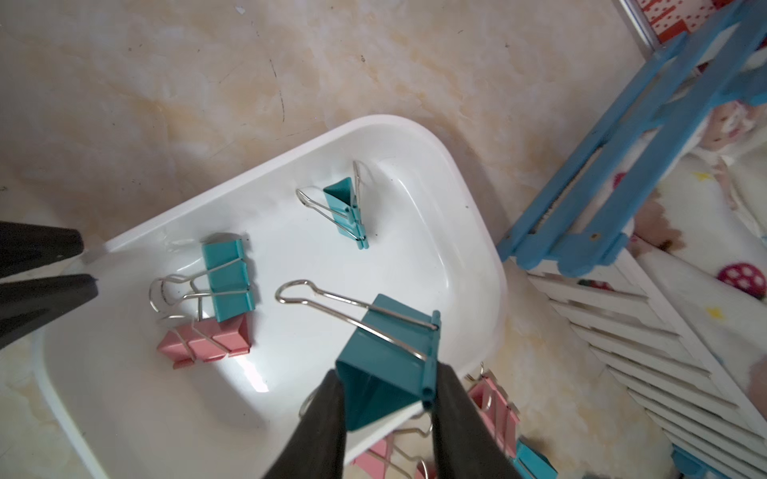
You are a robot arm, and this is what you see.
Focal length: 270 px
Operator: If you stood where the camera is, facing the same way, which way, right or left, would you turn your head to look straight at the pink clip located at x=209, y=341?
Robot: left
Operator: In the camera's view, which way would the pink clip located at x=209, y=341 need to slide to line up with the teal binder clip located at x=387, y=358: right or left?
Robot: right
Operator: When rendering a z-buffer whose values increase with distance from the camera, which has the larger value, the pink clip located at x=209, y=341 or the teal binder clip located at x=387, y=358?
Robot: the pink clip
